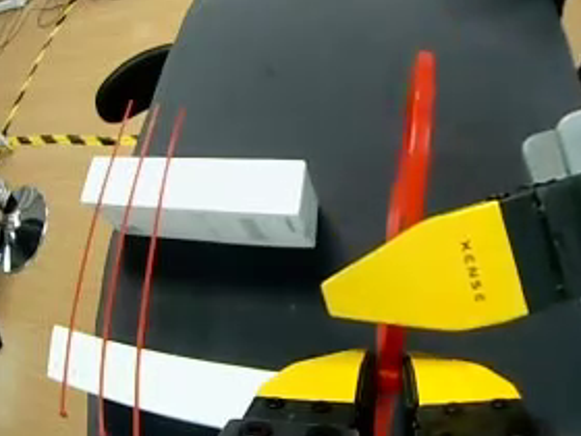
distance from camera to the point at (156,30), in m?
1.911m
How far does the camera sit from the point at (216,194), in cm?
46.8cm
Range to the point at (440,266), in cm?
9.1cm
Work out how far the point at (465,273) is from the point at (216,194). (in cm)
39.9cm
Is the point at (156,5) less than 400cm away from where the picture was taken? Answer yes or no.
Yes
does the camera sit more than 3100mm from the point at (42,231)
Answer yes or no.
No
